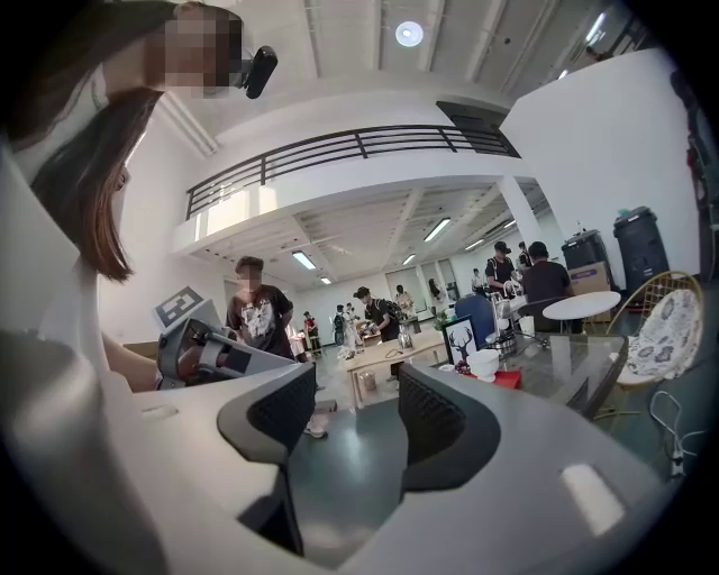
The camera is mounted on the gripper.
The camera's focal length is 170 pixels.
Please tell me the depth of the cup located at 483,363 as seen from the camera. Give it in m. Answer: Measured from the camera, the cup located at 483,363 is 0.42 m away.
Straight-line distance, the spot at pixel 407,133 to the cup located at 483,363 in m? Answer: The vector from the spot at pixel 407,133 to the cup located at 483,363 has a length of 3.32 m.
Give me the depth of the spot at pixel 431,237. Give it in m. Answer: The spot at pixel 431,237 is at a depth of 4.03 m.
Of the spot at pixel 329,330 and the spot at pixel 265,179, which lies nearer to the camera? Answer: For the spot at pixel 329,330 versus the spot at pixel 265,179, closer to the camera is the spot at pixel 265,179.
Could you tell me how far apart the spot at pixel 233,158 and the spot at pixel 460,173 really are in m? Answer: The spot at pixel 460,173 lies at a distance from the spot at pixel 233,158 of about 3.64 m.
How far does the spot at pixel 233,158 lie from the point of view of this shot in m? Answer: Seen from the camera, the spot at pixel 233,158 lies at a depth of 2.16 m.
